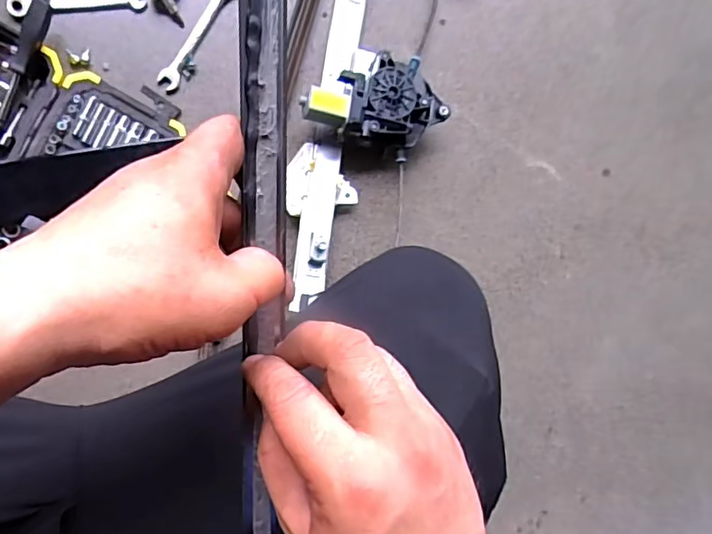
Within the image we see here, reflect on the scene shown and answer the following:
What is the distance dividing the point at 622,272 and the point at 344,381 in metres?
0.752

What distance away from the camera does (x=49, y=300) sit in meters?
0.157

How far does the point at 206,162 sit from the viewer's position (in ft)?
0.704

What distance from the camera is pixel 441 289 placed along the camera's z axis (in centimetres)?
44.5

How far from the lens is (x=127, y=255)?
0.566 feet

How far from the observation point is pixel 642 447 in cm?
86.1

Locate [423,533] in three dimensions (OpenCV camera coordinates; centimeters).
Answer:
(2.6, 10.8, 21.2)

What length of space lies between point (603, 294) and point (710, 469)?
0.342m

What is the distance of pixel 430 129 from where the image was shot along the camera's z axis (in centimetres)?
74.5

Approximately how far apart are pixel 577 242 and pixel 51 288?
0.797m

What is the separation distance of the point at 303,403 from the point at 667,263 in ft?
2.692

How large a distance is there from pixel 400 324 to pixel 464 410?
0.255ft

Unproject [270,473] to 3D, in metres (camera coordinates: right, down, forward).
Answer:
(-0.042, 0.100, 0.244)

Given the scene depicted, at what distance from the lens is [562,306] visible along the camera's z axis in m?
0.824

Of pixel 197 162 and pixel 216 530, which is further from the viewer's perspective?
pixel 216 530

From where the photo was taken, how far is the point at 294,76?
0.687 m

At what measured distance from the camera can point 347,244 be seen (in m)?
0.718

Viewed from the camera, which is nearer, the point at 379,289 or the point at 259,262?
the point at 259,262

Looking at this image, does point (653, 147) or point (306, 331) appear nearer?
point (306, 331)

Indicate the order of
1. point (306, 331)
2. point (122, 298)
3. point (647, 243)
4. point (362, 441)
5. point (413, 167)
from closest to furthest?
point (122, 298) < point (362, 441) < point (306, 331) < point (413, 167) < point (647, 243)

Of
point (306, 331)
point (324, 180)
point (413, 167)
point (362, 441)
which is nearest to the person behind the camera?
point (362, 441)

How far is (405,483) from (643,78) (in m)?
0.864

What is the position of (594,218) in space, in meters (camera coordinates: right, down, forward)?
(0.349, -0.069, 0.852)
